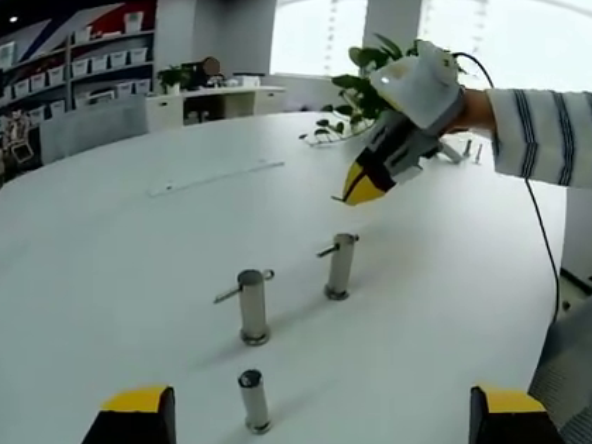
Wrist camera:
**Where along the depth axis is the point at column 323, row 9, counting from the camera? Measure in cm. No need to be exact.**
295 cm.

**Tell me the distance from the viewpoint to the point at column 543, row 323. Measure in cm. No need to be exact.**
25 cm.

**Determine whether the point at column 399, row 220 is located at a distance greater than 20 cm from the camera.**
Yes.

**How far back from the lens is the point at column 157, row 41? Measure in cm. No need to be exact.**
392 cm.

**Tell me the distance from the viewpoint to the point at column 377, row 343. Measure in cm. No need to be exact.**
24 cm.

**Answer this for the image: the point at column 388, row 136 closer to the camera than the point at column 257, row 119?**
Yes.

